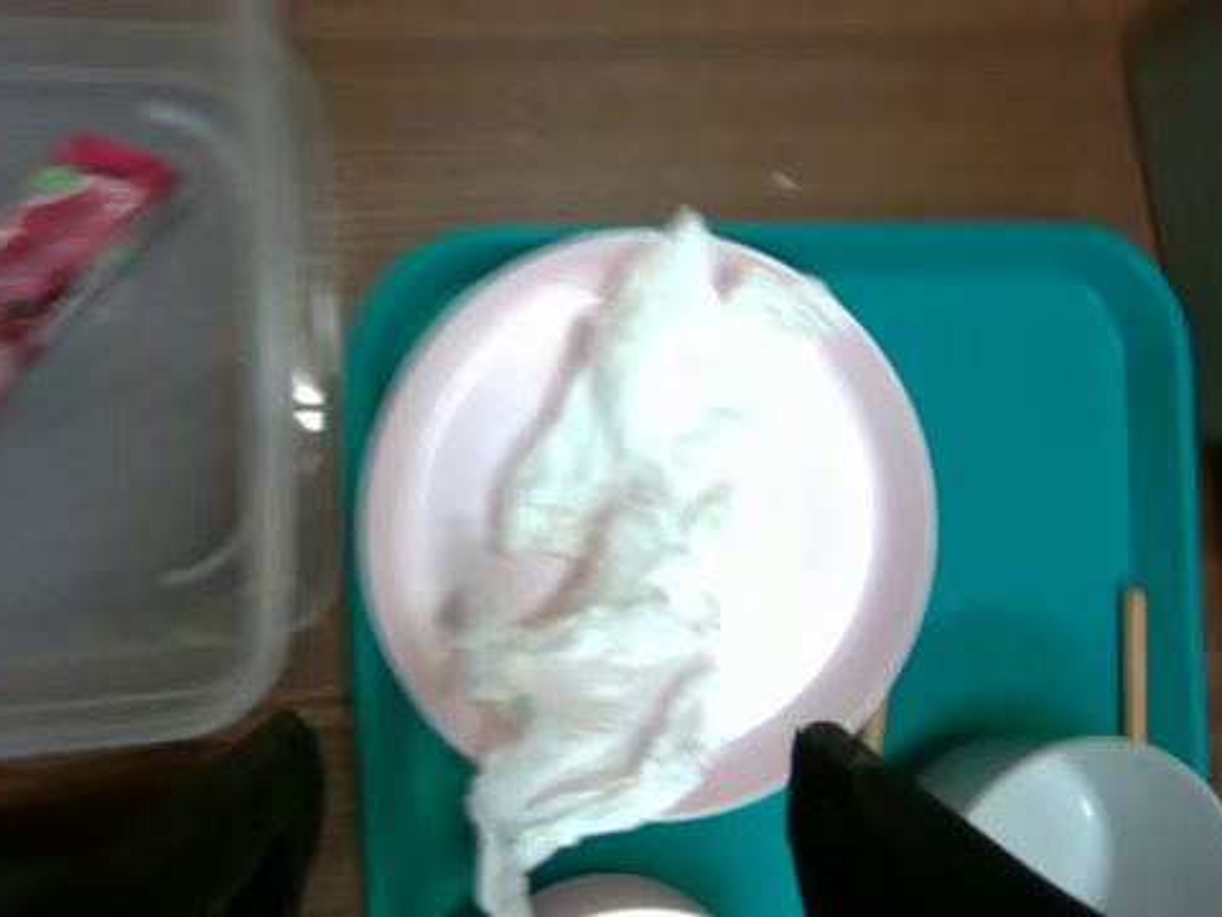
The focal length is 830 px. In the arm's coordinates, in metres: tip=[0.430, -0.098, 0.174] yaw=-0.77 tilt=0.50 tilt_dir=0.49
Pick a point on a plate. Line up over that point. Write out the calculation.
Plate: pixel (821, 632)
Where the gripper would land: (466, 577)
Offset right in the image ≈ 0.122 m
Offset up in the image ≈ -0.021 m
Image right, in the arm's axes = (cos(yaw), sin(yaw)) = (cos(-0.77), sin(-0.77)) = (0.718, -0.696)
Image up, in the arm's axes = (-sin(yaw), cos(yaw)) = (0.696, 0.718)
Move = offset right × image right + offset up × image up = 0.122 × (0.718, -0.696) + (-0.021) × (0.696, 0.718) = (0.073, -0.100) m
Goal = tip + move = (0.430, -0.098) + (0.073, -0.100) = (0.503, -0.198) m
Length of the move = √(0.073² + (-0.100)²) = 0.124 m
Lined up to begin with (within 0.02 m)? 0.124 ≥ 0.02, so no
